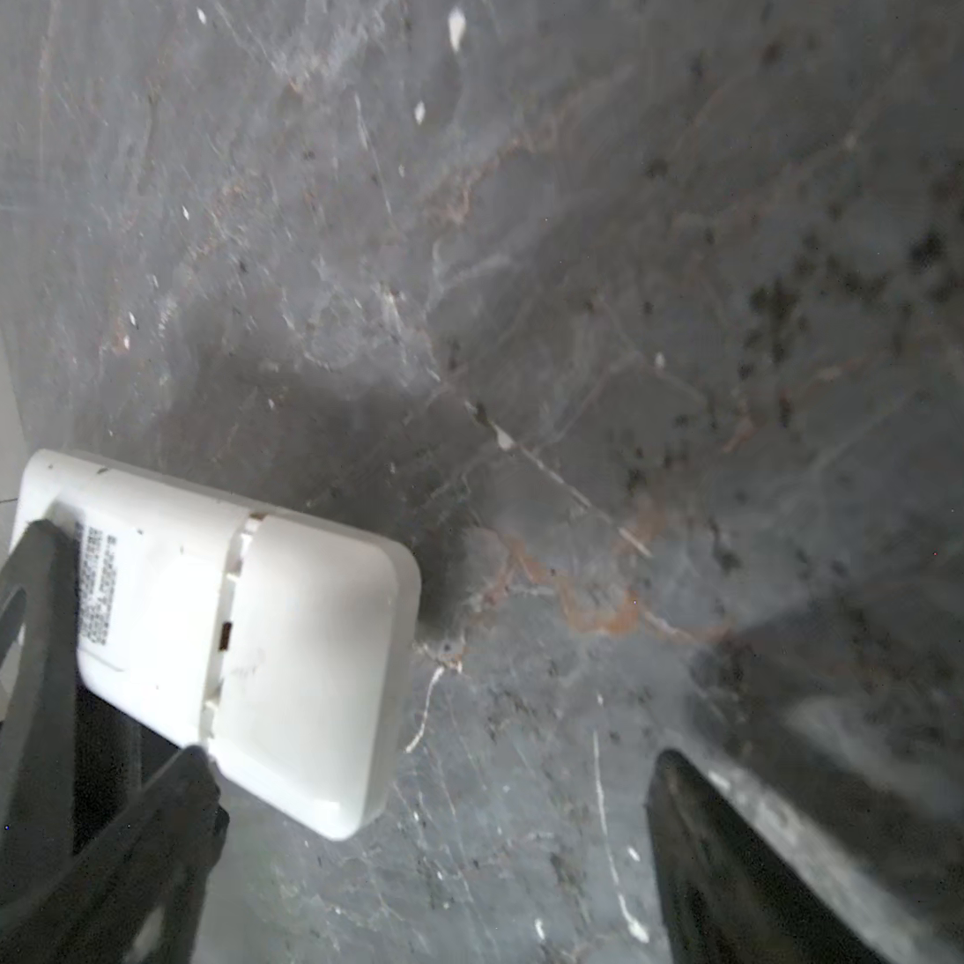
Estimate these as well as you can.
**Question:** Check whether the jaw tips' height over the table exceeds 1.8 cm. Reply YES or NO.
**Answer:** YES

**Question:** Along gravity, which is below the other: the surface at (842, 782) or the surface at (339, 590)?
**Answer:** surface at (842, 782)

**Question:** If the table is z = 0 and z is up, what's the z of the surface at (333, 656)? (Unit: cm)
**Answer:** 4

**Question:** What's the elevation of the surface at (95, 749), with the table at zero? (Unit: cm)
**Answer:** 6

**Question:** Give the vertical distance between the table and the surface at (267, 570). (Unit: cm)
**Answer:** 4

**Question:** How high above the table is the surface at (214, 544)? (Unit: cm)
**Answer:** 4

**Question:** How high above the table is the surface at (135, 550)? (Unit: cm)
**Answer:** 5

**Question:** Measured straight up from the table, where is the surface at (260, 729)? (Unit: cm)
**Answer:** 4

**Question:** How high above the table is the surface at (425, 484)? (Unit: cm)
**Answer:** 0

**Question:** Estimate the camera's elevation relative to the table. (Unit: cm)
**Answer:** 10

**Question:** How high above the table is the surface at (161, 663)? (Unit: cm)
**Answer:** 5

